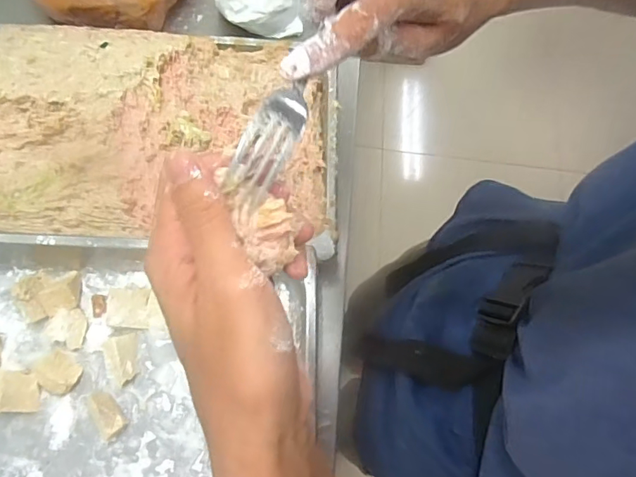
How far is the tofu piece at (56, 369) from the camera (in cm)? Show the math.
Endpoints: (39, 385), (77, 359)
Actual size ≈ 5.5 cm
Size in the image = √((77 − 39)² + (385 − 359)²) = 46 px
Focal length ≈ 490 px
Distance = focal length × actual size ÷ size in the image = 490 × 5.5 ÷ 46 = 58.6 cm
